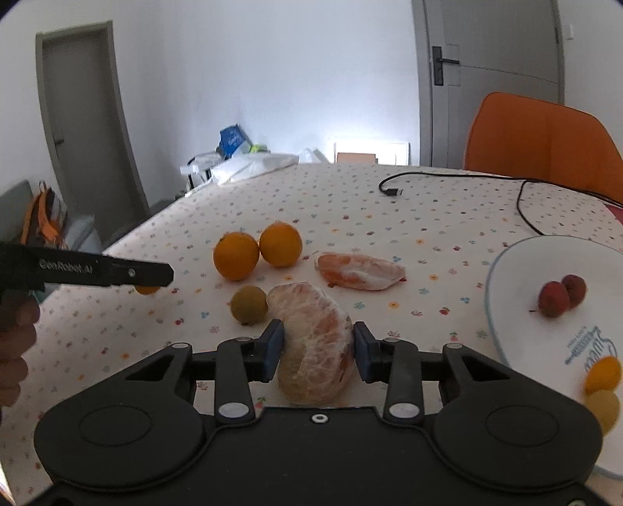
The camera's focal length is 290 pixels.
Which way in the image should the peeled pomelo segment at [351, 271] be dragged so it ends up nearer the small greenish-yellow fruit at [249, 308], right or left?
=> Left
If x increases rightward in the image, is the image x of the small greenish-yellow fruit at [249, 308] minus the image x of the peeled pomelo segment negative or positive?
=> Negative
